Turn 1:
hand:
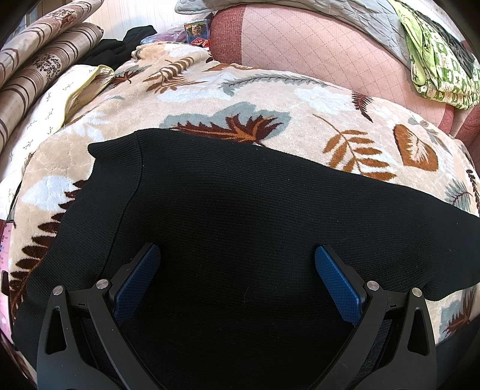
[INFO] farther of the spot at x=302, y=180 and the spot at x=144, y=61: The spot at x=144, y=61.
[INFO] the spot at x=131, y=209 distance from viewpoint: 11 cm.
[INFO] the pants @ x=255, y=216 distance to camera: 11 cm.
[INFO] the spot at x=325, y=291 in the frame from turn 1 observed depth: 9 cm.
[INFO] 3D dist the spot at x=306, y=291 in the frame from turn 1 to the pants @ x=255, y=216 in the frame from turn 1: 6 cm.
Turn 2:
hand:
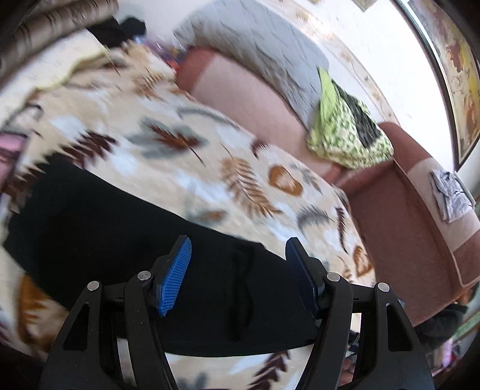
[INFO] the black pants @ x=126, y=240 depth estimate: 16 cm.
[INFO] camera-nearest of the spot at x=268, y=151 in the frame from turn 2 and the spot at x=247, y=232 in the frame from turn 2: The spot at x=247, y=232 in the frame from turn 2.
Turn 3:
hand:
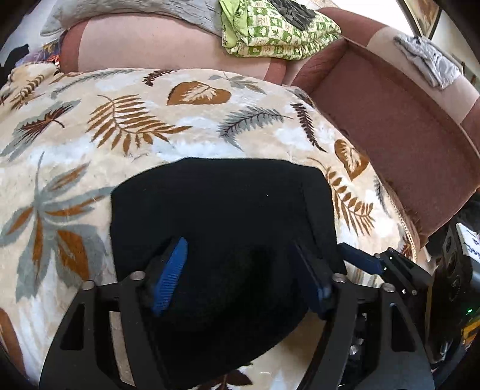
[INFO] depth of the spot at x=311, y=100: 59 cm.
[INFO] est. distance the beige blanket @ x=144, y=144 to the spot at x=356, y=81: 76 cm.
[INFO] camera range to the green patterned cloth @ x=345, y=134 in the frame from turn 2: 58 cm.
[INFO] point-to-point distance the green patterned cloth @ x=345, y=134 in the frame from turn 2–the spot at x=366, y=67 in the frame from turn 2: 57 cm.
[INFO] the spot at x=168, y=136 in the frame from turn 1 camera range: 13 cm.
